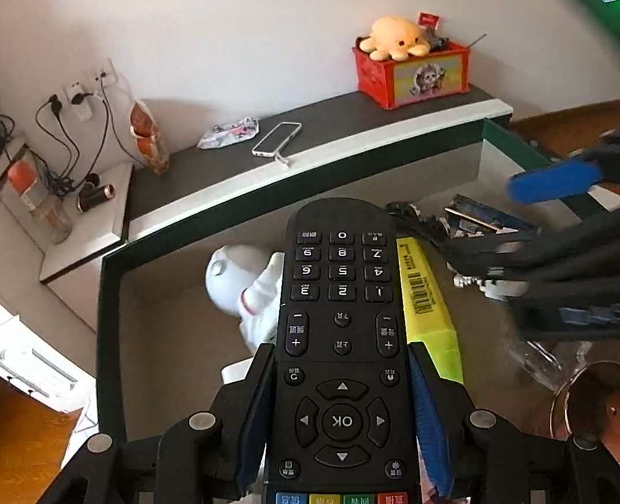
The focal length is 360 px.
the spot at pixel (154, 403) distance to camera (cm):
16.8
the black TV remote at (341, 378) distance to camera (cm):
10.0
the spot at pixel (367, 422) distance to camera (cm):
9.1
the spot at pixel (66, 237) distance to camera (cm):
82.9
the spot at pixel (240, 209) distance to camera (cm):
20.8
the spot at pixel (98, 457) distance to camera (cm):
5.9
